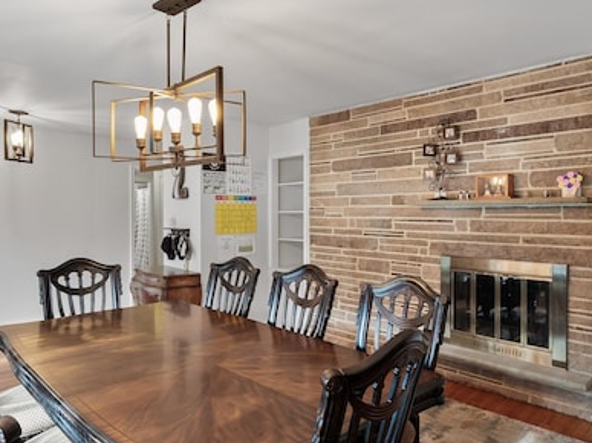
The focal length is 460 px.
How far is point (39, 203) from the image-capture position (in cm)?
556

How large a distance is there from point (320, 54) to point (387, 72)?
2.13ft

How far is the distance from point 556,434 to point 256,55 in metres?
3.06

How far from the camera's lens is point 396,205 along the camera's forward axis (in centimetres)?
409

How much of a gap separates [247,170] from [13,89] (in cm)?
230

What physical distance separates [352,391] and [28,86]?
12.2 feet

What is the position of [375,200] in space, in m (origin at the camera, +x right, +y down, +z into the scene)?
(0.76, -0.20, 4.29)

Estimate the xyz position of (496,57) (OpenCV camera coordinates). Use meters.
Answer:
(1.34, -1.09, 2.98)

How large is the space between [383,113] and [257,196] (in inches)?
72.0

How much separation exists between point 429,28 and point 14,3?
2091 mm

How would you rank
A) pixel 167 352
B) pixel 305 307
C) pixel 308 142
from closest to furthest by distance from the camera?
1. pixel 167 352
2. pixel 305 307
3. pixel 308 142

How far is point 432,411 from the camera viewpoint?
3.10 metres

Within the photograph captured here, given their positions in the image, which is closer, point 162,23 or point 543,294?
point 162,23

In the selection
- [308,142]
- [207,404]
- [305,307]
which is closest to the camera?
[207,404]

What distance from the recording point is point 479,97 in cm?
348

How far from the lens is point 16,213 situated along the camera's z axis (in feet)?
17.8

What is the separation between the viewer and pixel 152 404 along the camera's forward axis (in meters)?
1.57

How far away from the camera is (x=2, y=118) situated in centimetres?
495

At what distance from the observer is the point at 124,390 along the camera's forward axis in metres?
1.70

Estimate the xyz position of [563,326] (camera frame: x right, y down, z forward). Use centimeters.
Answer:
(184, 72, 306)

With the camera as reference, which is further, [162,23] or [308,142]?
[308,142]

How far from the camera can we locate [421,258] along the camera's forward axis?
3907 mm

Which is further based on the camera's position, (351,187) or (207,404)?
(351,187)
